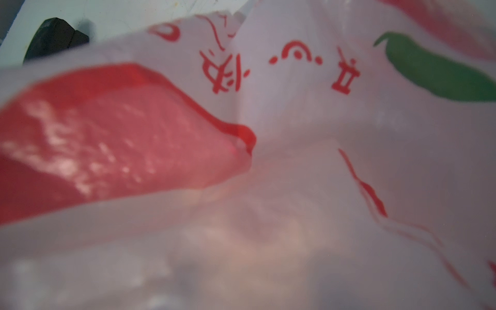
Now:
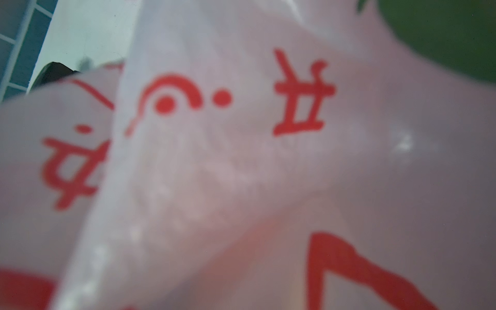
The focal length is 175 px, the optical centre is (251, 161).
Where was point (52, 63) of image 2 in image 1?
[55, 18]
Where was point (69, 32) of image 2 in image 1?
out of view
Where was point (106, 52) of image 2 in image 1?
[109, 19]
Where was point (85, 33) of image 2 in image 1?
out of view
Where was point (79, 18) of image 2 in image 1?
out of view
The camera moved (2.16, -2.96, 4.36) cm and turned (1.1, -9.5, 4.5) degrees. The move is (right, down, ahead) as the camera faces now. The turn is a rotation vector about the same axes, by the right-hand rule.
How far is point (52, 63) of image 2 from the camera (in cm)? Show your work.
Match in image 1: (55, 18)
Lens distortion: small, but non-square pixels can throw off triangulation
Depth by eye ≈ 19.0 cm
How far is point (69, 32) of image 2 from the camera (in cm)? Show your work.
Match in image 1: out of view, so can't triangulate
Depth by eye ≈ 24.2 cm
